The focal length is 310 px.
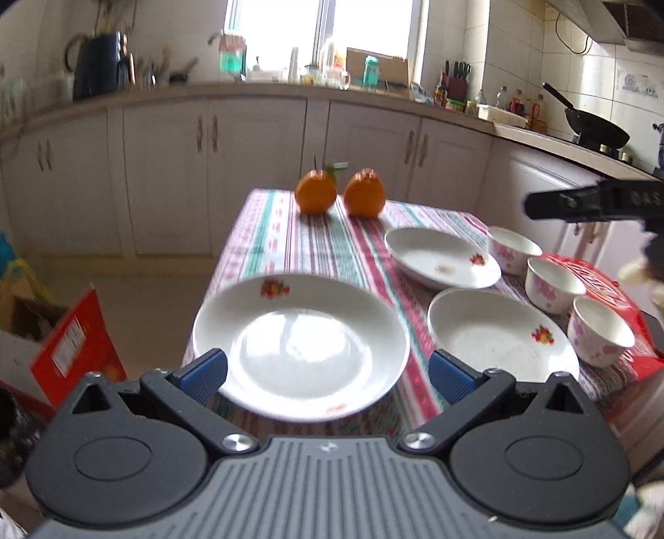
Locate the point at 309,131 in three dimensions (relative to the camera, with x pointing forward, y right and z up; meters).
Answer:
(1.098, -0.076, 0.566)

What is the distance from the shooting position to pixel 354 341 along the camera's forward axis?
0.29 m

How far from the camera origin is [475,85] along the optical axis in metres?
1.30

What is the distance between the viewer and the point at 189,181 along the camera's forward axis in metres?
1.12

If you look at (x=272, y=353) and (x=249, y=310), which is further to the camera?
(x=249, y=310)

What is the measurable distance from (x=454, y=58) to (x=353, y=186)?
1.55 meters

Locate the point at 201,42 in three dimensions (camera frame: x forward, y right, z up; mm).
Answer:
(1164, -666, 1236)

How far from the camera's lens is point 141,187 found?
42.89 inches

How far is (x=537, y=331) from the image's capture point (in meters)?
0.31

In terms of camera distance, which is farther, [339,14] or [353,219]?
[339,14]

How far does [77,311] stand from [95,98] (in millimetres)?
936

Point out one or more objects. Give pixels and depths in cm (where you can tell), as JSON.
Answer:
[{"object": "red carton", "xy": [74, 344], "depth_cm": 54.3}, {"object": "red box", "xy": [601, 285]}]

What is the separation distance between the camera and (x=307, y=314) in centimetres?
32.0

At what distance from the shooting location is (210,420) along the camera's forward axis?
0.07 metres

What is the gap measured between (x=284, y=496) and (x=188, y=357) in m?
0.25

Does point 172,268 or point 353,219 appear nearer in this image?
point 353,219

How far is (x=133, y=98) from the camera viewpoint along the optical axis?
0.87 m

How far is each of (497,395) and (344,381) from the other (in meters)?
0.19
